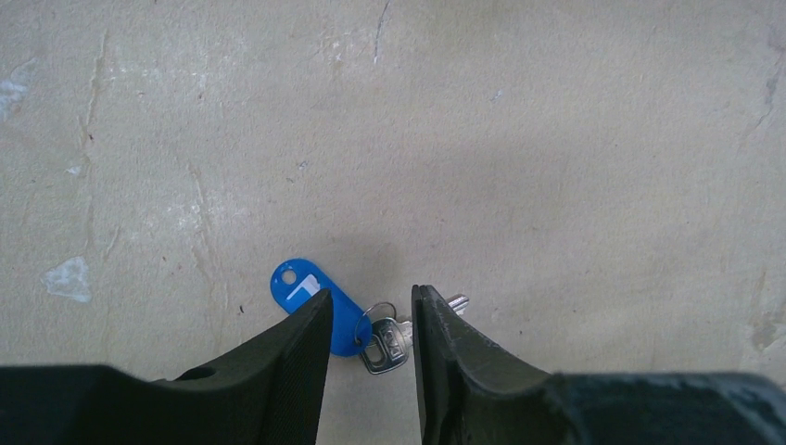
1. the depth at the small silver key at (389, 348) (metres)?
about 0.172 metres
2. fingers to the bright blue plastic tag at (302, 286) how far
Use metres.
about 0.035 metres
3. Please report the left/right offset of the small silver key at (389, 348) from the gripper. Use metres.
right: 0.004 metres
